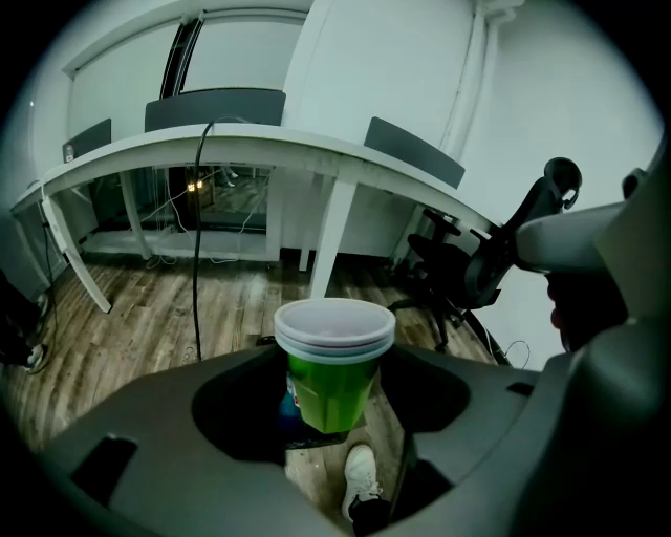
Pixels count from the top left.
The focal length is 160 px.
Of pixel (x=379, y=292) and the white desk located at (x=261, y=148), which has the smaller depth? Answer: Of pixel (x=379, y=292) and the white desk located at (x=261, y=148), the lower depth value goes to the white desk located at (x=261, y=148).
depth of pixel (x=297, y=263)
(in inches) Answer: From where the picture was taken, pixel (x=297, y=263) is about 44.7 in away.
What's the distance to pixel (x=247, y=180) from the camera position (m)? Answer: The z-distance from the camera to pixel (x=247, y=180) is 2.787 m.
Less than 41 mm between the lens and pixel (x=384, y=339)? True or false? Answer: False.
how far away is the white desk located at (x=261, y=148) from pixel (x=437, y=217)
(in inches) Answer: The segment joining pixel (x=437, y=217) and the white desk located at (x=261, y=148) has a length of 31.4 in.
